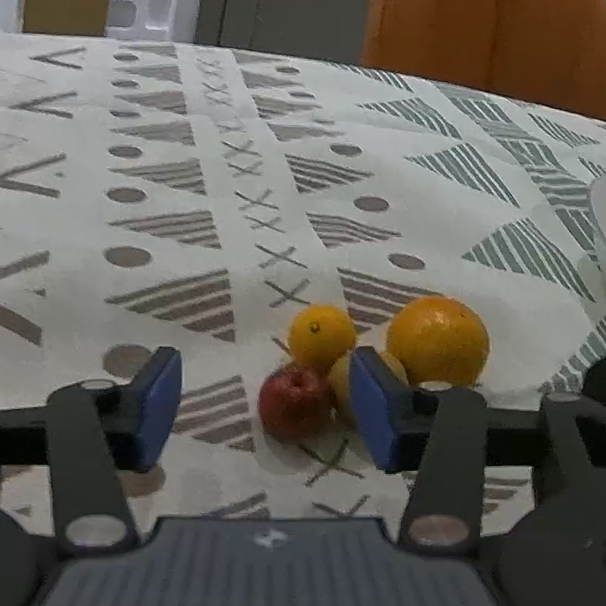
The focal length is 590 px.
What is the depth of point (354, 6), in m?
1.62
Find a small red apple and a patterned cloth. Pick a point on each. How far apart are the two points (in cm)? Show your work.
Small red apple: pixel (295, 401), depth: about 17.7 cm
Patterned cloth: pixel (10, 216), depth: about 23.8 cm
Difference in the image plane: about 13.4 cm
Depth difference = 23.8 - 17.7 = 6.1 cm
Straight-line distance = sqrt(difference in the image plane^2 + depth difference^2) = sqrt(13.4^2 + 6.1^2) = 14.7 cm
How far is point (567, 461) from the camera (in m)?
0.07
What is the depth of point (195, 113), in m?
0.36
